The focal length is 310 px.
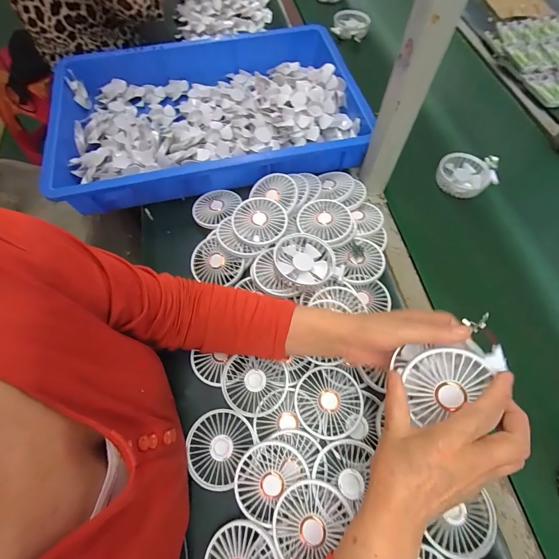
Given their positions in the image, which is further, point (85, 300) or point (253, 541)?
point (253, 541)

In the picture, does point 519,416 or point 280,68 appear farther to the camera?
point 280,68

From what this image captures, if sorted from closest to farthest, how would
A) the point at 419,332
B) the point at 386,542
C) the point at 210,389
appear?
the point at 386,542, the point at 419,332, the point at 210,389

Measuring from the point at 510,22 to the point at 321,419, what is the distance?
43.66 inches

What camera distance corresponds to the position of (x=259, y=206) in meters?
0.51

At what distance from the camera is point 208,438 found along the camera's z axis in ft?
1.30

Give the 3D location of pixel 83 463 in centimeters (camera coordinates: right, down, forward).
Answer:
(-14.2, 13.3, 22.2)

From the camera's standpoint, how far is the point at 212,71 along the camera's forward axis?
2.294ft

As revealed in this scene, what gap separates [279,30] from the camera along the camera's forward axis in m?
0.68

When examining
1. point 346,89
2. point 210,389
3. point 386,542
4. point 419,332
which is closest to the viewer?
point 386,542

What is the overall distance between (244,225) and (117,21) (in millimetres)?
789

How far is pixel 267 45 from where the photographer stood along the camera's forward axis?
68.6 cm

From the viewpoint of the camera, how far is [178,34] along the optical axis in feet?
2.55

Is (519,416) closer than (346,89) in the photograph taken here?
Yes

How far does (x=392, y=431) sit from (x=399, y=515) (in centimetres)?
6.3

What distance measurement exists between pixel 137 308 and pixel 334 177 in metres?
0.42

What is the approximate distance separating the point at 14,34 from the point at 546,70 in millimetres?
1570

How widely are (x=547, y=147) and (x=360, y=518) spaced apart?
837mm

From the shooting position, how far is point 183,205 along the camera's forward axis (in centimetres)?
56.3

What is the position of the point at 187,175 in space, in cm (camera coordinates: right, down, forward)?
(-15.3, -17.1, 50.5)

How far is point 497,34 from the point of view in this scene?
797mm

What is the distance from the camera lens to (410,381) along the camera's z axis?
0.31 m

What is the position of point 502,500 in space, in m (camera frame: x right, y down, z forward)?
(0.269, 0.267, 0.369)
